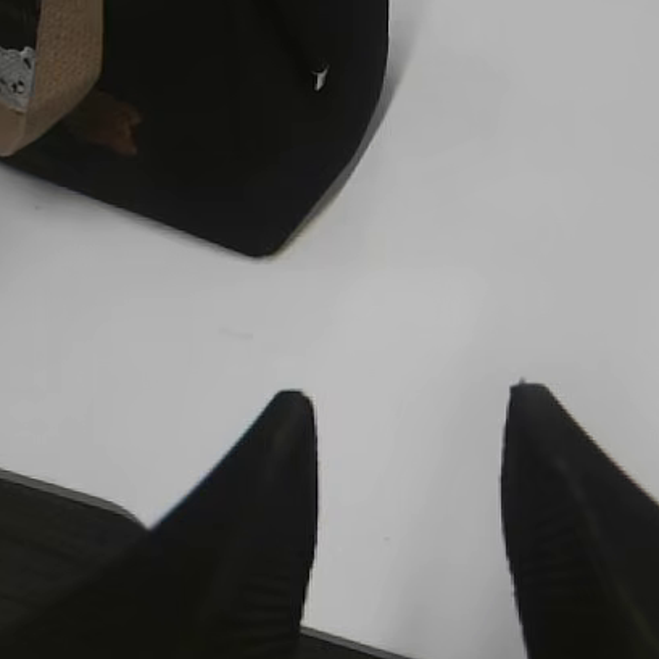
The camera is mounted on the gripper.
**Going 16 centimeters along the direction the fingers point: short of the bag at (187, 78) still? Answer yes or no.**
Yes

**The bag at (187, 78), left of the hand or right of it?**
With respect to the fingers, the bag at (187, 78) is located on the left.

